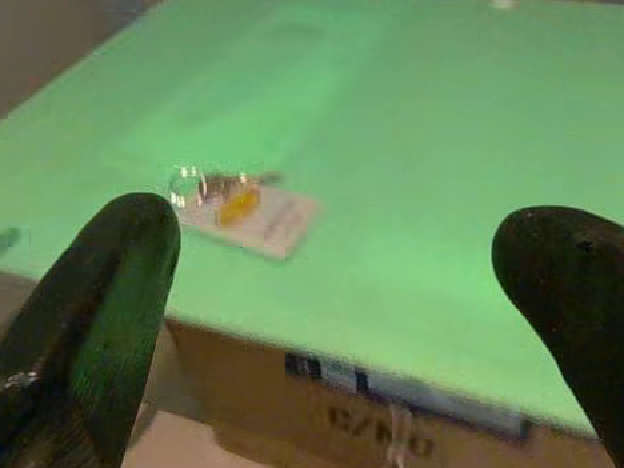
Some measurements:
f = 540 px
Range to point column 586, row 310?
8.2 centimeters.

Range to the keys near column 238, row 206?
34.6 centimeters.

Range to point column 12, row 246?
33.5 centimeters.

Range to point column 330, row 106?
44.5 centimeters.

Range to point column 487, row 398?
24.9 centimeters.

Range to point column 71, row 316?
6.5 centimeters.

